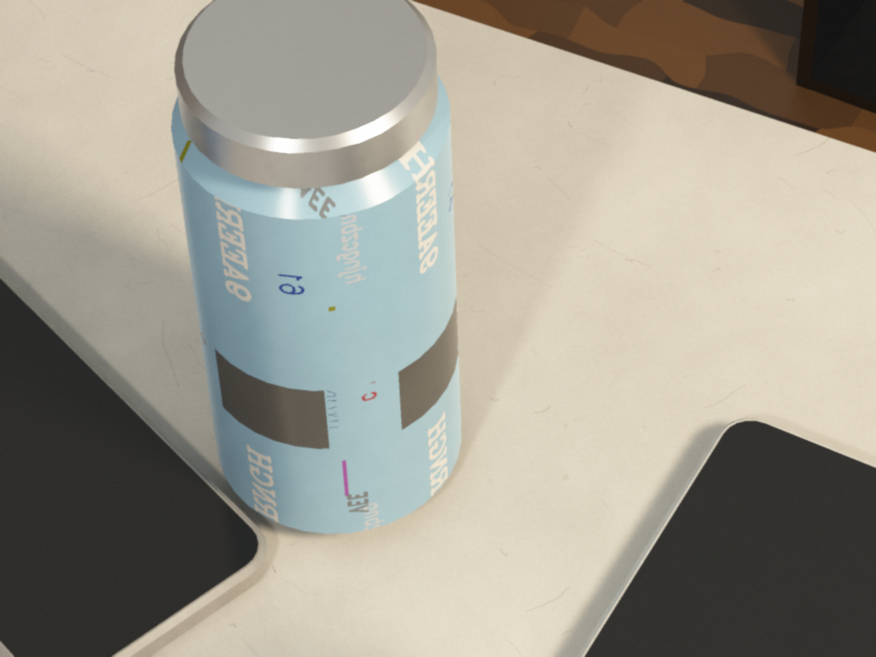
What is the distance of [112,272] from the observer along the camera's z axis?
2.465ft

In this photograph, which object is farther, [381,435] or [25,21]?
[25,21]

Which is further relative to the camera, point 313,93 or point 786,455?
point 786,455

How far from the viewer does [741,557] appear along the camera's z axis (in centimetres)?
67.4

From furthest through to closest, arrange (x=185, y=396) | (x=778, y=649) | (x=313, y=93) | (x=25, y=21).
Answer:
(x=25, y=21) → (x=185, y=396) → (x=778, y=649) → (x=313, y=93)

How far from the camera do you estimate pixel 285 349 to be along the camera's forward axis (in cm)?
63.2

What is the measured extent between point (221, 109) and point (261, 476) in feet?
0.385

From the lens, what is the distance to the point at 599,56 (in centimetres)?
216.6

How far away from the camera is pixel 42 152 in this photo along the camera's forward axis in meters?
0.782

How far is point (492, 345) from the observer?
0.731 meters

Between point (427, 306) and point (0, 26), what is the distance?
234 millimetres

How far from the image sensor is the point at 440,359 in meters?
0.658

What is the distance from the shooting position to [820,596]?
665 millimetres

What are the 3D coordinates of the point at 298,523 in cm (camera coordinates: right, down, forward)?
(-3.5, 4.8, 68.3)

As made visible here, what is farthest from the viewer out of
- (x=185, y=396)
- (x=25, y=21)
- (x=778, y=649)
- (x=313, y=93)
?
(x=25, y=21)

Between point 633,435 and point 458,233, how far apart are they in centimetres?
8.4

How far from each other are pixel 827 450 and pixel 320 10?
0.589 feet

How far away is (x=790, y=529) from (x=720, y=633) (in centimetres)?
3.6

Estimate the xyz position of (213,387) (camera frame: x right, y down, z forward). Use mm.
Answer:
(-54, 14, 669)

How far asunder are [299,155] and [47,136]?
216mm

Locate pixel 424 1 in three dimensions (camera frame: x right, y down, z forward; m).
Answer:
(-0.011, -0.261, 2.212)

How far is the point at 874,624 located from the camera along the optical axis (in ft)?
2.164

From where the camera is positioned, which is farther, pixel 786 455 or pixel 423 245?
pixel 786 455
